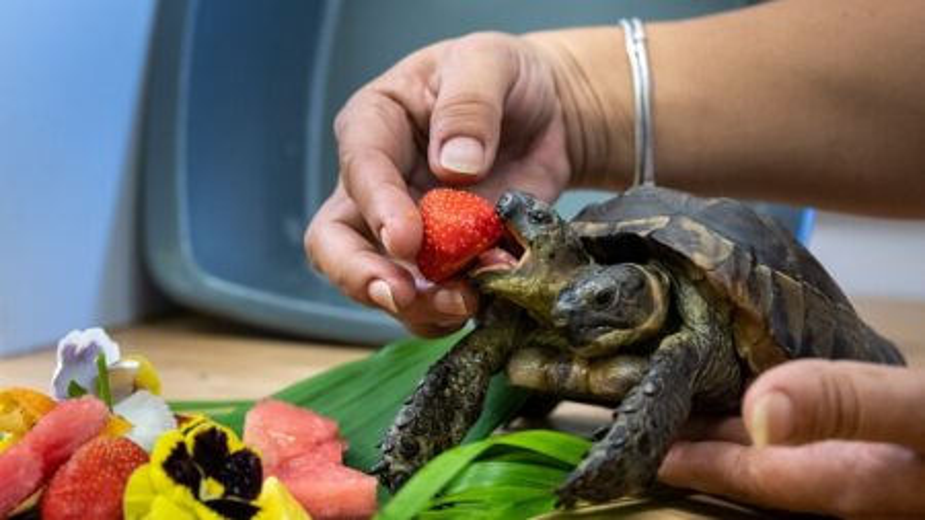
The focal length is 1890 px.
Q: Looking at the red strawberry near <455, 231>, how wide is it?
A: ~2.9 cm
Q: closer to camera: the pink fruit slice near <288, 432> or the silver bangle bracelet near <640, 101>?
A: the pink fruit slice
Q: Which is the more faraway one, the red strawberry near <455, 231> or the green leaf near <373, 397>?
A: the green leaf
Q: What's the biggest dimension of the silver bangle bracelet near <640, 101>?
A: ~7.1 cm
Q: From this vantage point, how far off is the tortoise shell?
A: ~59.5 cm
